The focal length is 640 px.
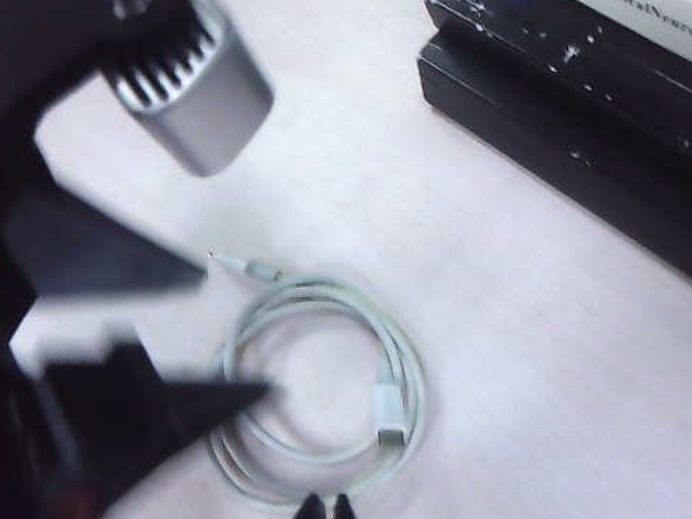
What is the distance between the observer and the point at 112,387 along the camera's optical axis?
0.134 meters

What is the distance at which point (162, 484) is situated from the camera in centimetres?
23.8

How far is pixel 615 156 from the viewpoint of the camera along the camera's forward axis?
188 millimetres

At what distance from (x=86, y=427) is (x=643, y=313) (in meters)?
0.161

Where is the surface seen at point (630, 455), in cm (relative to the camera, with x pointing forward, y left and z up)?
(18.6, -8.5, -5.8)

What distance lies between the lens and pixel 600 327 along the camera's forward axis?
0.201m

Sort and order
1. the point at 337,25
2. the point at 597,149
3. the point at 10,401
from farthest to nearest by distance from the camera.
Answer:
1. the point at 337,25
2. the point at 597,149
3. the point at 10,401

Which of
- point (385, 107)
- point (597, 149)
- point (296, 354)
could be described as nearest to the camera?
point (597, 149)

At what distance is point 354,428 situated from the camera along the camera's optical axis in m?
0.219

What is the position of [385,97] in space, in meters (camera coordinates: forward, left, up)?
(0.263, -0.016, 0.067)

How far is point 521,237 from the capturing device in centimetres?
22.1

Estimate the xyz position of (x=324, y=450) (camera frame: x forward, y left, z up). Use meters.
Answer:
(0.220, 0.007, -0.066)

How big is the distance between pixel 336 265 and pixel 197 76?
5.62 inches

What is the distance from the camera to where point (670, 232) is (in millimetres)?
185

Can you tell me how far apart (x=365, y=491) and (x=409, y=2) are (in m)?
0.200

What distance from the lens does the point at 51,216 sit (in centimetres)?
17.8

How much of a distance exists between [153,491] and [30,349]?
8.9 centimetres

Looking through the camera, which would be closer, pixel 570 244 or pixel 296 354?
pixel 570 244

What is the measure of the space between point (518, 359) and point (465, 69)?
0.330 feet

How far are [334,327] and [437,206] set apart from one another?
59mm

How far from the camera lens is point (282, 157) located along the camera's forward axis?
27.0 cm

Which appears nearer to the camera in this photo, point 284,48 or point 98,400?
point 98,400

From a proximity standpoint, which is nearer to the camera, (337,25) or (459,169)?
(459,169)
